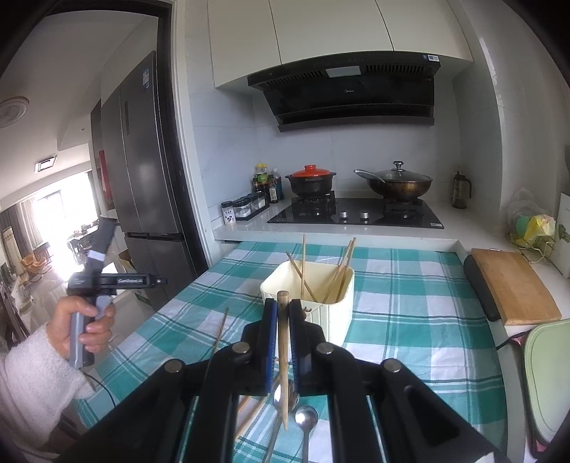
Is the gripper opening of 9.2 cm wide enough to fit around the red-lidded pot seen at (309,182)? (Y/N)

N.

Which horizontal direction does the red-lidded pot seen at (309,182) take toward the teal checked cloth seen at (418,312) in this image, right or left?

Right.

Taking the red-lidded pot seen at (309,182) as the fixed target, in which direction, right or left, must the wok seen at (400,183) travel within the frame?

Left.

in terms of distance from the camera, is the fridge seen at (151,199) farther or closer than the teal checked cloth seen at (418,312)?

Farther.

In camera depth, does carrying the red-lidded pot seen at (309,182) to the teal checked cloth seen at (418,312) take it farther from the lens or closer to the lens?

Closer.

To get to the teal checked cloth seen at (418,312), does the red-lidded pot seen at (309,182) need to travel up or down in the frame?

Down.

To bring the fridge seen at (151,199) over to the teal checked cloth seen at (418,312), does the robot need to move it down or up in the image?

Down.

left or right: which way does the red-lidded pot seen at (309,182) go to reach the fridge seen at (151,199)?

Left.

